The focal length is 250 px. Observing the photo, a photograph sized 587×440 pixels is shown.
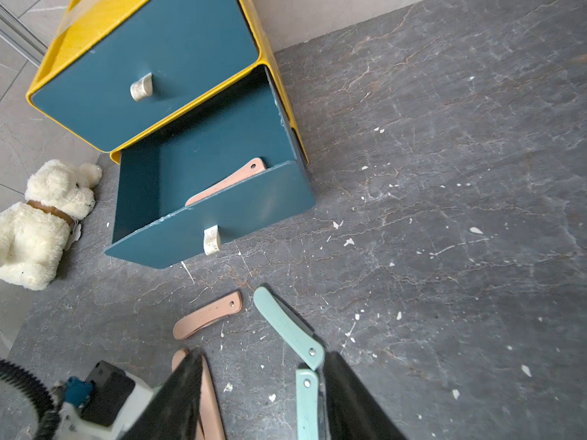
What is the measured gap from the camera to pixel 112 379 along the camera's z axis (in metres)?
0.18

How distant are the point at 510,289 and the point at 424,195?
0.334 ft

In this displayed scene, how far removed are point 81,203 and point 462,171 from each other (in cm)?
61.5

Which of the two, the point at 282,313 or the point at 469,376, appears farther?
the point at 282,313

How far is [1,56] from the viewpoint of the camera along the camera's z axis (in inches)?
17.68

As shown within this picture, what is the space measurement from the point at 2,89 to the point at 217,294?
2.073ft

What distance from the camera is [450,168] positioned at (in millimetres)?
281

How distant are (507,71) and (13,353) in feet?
2.73

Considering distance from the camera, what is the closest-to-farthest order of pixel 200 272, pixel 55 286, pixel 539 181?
pixel 539 181
pixel 200 272
pixel 55 286

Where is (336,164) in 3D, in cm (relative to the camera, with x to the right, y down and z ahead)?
(5.2, -6.7, 32.7)

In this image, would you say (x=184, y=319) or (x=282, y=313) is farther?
(x=184, y=319)

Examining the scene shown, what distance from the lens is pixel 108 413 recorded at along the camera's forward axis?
0.17m

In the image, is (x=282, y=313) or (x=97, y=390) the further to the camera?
(x=282, y=313)

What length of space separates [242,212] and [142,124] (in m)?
0.13

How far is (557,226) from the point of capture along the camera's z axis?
9.27 inches

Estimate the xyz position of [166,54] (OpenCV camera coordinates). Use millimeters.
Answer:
(-98, -119, 181)

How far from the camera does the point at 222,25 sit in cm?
17.7

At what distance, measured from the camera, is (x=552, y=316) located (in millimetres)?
214

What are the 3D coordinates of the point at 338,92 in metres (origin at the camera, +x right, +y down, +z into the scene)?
(0.063, -0.174, 0.372)

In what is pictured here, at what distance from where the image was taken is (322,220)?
0.991 feet

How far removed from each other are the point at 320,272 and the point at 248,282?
0.295 feet

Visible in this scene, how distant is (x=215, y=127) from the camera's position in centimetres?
30.4

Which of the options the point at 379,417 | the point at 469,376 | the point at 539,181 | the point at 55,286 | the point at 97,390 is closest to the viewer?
the point at 379,417
